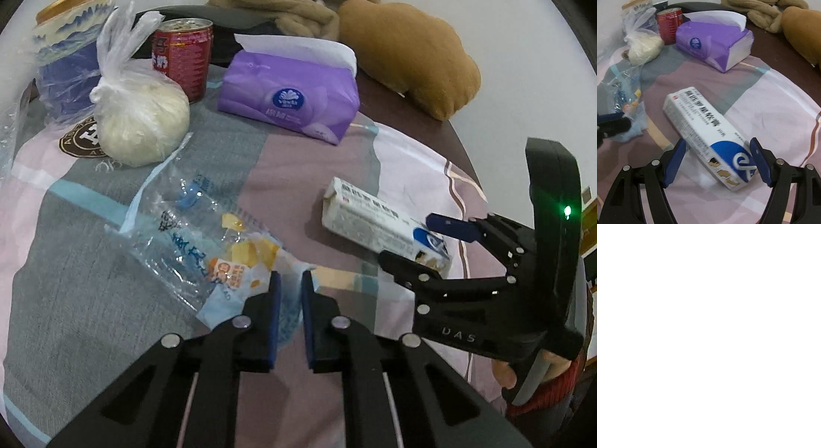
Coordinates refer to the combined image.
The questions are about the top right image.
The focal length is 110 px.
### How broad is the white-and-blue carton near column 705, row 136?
About 5.0 centimeters.

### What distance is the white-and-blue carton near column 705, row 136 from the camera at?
11.0 centimeters or so.

